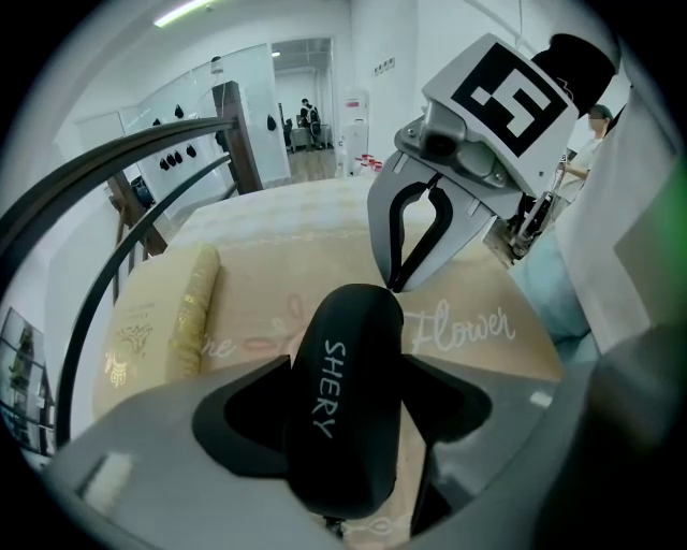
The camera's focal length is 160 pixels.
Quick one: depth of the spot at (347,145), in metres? 1.72m
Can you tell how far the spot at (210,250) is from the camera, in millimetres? 168mm
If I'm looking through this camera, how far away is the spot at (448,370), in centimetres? 8cm
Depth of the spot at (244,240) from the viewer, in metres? 0.23m
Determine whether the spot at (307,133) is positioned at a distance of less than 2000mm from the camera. no
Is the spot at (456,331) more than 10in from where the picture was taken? no
